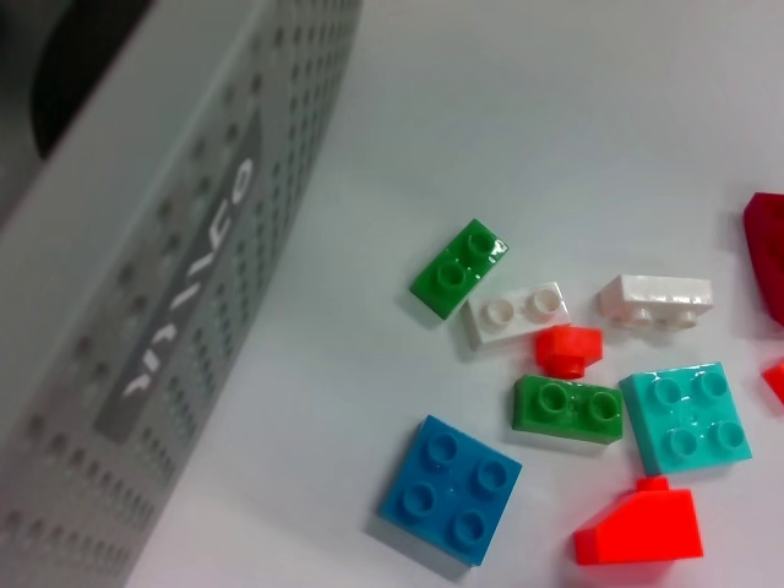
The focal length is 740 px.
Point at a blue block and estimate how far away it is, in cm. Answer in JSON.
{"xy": [450, 505], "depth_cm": 20.8}
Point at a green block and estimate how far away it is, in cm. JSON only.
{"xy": [459, 268], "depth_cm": 23.3}
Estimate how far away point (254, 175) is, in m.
0.143
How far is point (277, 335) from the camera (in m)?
0.228
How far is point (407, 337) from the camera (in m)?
0.234
